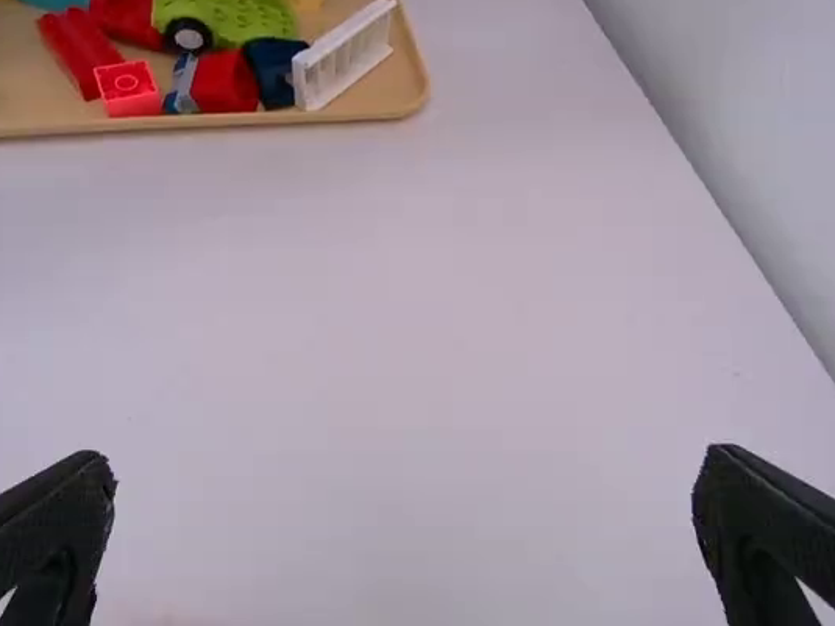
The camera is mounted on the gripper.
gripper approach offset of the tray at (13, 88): 0.321 m
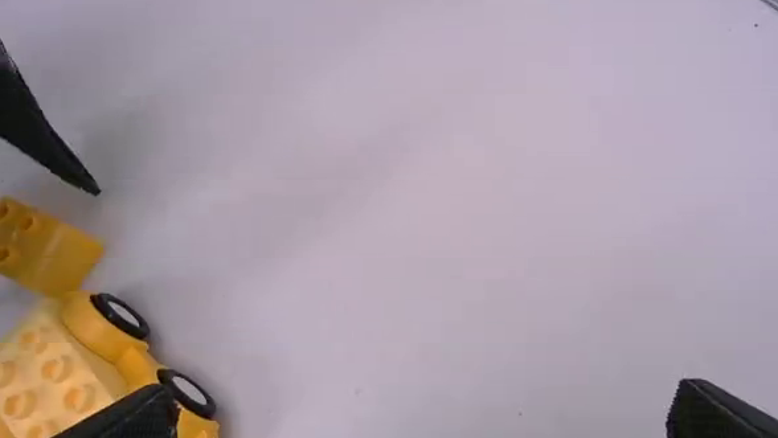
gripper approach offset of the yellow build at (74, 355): 0.077 m
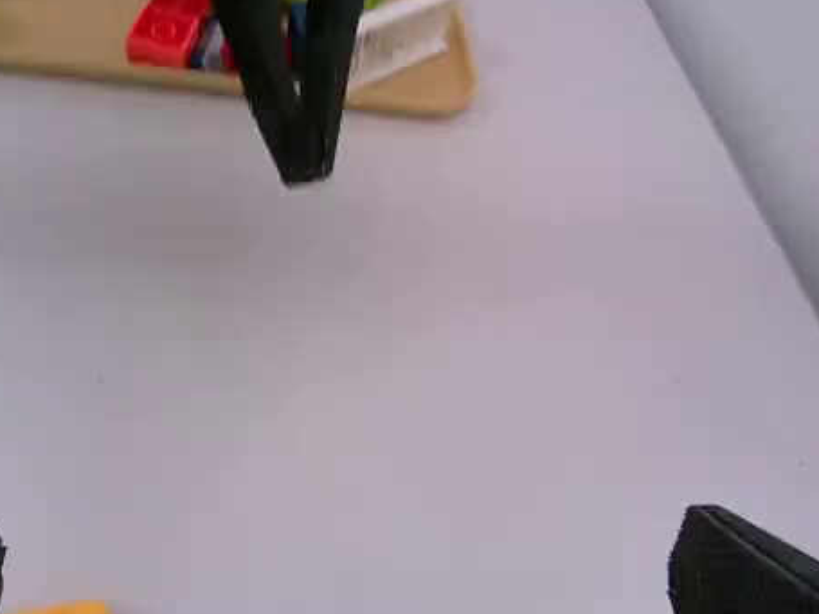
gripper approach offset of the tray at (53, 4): 0.379 m
